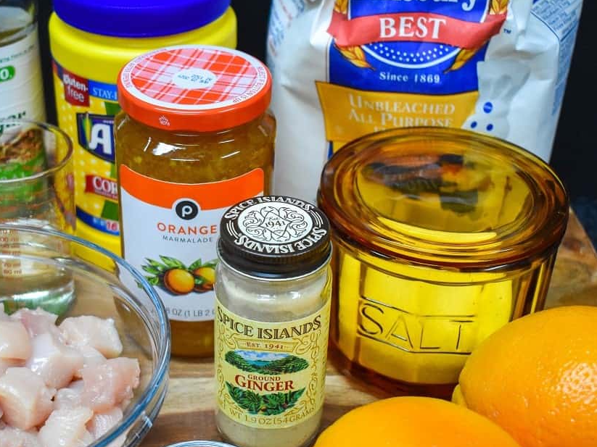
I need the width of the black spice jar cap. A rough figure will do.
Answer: 5 cm
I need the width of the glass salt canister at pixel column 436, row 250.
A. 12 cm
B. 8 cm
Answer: A
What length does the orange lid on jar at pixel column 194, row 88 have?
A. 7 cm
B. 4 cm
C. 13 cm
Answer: A
